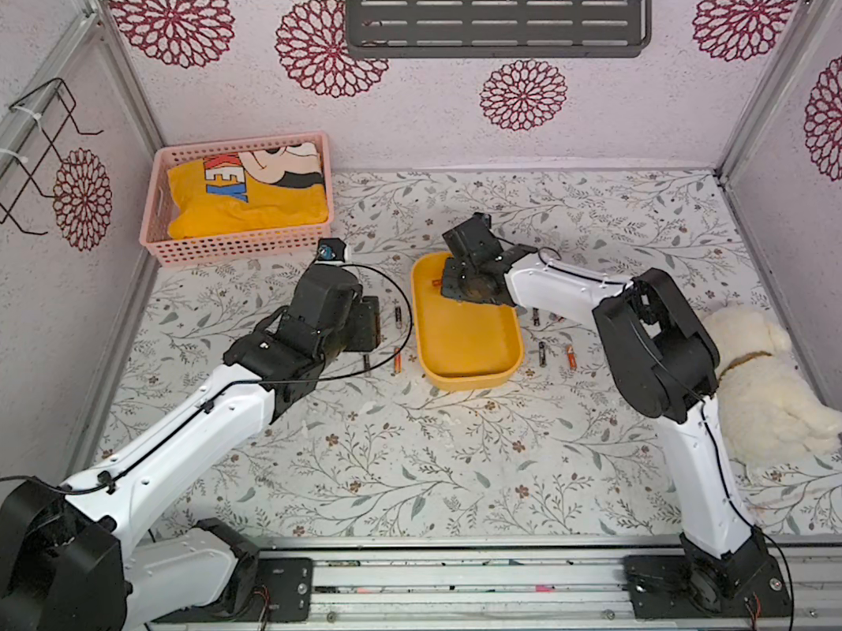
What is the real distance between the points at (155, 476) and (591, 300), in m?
0.44
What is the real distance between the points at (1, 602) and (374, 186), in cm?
90.1
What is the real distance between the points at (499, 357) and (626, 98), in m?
0.58
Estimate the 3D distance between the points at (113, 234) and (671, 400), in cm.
95.8
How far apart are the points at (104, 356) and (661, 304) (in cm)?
91.7
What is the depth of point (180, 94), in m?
1.13
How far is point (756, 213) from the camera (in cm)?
119.8
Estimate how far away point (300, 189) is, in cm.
111.8
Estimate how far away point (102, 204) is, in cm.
104.1
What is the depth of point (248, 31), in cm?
103.4
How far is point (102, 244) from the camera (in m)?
1.04
